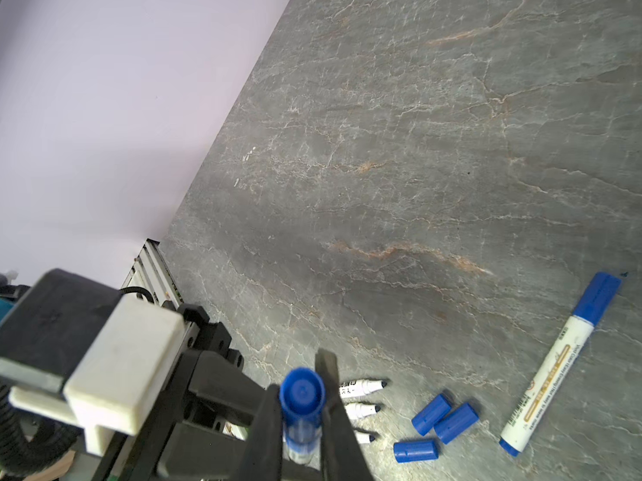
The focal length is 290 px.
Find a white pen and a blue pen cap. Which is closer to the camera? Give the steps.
White pen: at (358, 387), depth ~ 28.6 cm
Blue pen cap: at (603, 286), depth ~ 20.2 cm
Compare the depths: 20.2 < 28.6
Answer: blue pen cap
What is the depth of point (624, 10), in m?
0.25
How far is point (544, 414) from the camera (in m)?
0.21
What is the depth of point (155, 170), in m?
0.65
